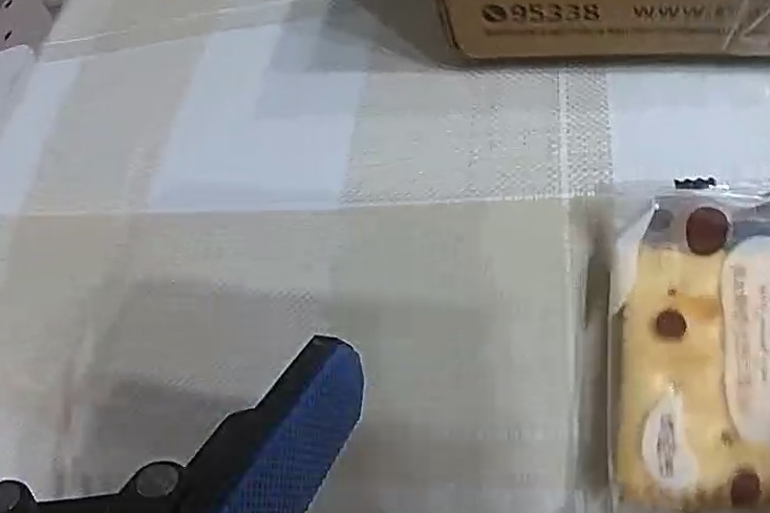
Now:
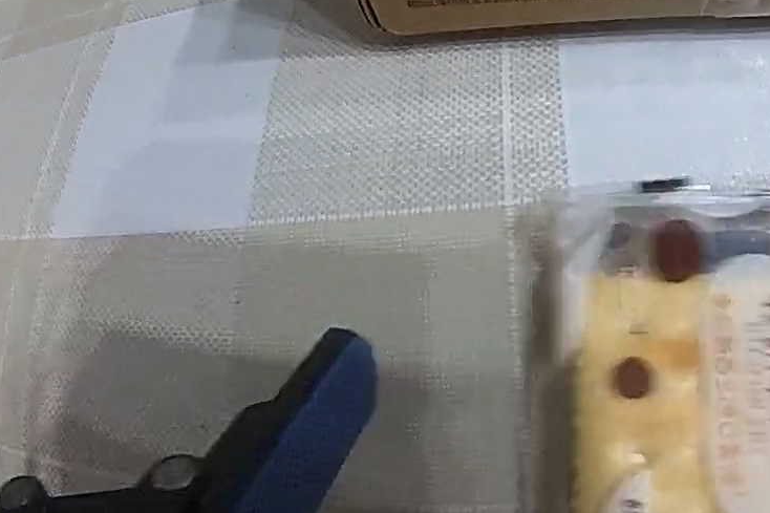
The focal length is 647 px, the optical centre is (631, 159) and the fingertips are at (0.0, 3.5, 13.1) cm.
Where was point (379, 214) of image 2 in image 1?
[456, 201]
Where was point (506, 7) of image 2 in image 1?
[566, 39]
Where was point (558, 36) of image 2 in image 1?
[606, 65]
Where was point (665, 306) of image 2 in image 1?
[695, 273]
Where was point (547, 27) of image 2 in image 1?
[597, 57]
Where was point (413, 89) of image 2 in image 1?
[486, 103]
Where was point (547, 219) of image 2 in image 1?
[601, 206]
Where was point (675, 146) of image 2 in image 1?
[699, 154]
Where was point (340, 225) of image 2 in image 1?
[423, 209]
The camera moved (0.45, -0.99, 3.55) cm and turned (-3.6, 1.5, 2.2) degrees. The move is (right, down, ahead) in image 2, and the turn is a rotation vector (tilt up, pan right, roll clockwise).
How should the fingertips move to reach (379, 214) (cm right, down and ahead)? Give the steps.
In image 1: (456, 201)
Lens distortion: too large to triangulate
Estimated depth ≈ 13.7 cm
Right of the camera ≈ -5.7 cm
Down from the camera ≈ 1.2 cm
Offset = (right, down, depth) - fingertips = (-5.7, 1.2, 13.7) - (0.0, 3.5, 13.1) = (-5.7, -2.3, 0.6) cm
Would closing now pinch that exact spot? no
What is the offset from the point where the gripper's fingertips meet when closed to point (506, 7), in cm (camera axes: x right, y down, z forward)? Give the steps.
In image 1: (566, 39)
Lens distortion: too large to triangulate
Estimated depth ≈ 15.3 cm
Right of the camera ≈ -3.1 cm
Down from the camera ≈ -3.7 cm
Offset = (right, down, depth) - fingertips = (-3.1, -3.7, 15.3) - (0.0, 3.5, 13.1) = (-3.1, -7.2, 2.2) cm
Would closing now pinch that exact spot? no
